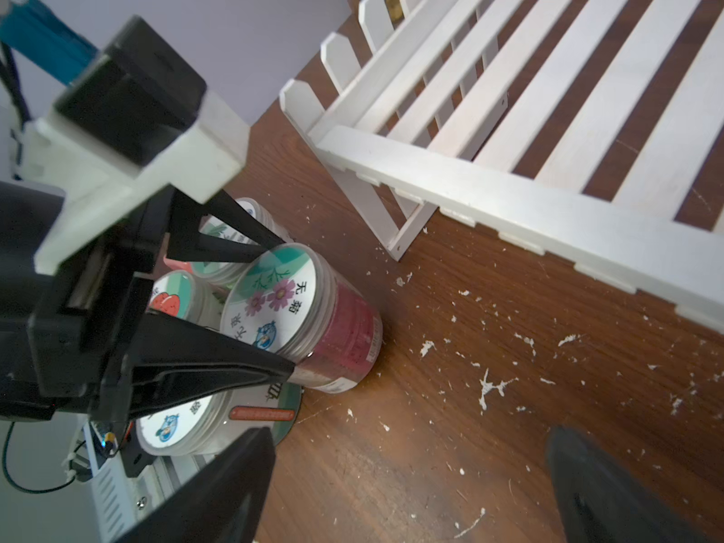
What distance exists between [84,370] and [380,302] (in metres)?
0.208

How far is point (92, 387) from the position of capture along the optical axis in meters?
0.155

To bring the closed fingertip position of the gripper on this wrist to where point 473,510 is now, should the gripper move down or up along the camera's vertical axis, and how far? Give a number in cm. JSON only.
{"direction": "down", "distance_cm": 9.6}

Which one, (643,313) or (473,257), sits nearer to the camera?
(643,313)

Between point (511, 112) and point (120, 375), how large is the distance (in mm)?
222

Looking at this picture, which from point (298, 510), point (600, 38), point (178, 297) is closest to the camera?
point (600, 38)

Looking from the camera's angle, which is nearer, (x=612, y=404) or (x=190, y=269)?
(x=612, y=404)

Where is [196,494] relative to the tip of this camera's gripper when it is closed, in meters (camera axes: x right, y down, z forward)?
(-0.052, -0.008, -0.024)

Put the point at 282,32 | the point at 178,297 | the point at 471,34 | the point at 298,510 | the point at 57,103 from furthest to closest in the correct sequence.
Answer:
the point at 282,32
the point at 178,297
the point at 298,510
the point at 471,34
the point at 57,103

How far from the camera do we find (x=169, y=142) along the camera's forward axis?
115 millimetres

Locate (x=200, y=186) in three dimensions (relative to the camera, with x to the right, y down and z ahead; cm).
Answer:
(-6.1, -3.1, 12.7)

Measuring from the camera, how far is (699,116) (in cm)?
10.9

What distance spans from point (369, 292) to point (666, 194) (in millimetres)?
241

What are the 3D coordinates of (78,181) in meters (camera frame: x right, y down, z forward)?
(-0.103, -0.031, 0.126)

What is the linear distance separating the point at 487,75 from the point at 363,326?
0.593 feet

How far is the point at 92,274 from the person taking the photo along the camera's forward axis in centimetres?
14.5

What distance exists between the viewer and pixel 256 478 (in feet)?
0.294

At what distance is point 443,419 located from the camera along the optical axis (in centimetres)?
22.6

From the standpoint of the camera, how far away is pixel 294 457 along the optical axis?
0.905ft

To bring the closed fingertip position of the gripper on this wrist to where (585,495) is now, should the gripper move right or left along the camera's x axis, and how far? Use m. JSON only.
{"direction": "right", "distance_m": 0.039}

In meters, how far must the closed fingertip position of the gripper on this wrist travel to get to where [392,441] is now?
0.163

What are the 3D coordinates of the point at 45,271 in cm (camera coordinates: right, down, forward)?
(-11.8, 0.0, 13.2)

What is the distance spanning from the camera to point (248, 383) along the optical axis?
0.618ft

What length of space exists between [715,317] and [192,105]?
180 millimetres

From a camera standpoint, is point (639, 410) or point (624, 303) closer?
point (639, 410)

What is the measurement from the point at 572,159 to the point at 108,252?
0.216 meters

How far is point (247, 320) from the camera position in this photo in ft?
0.693
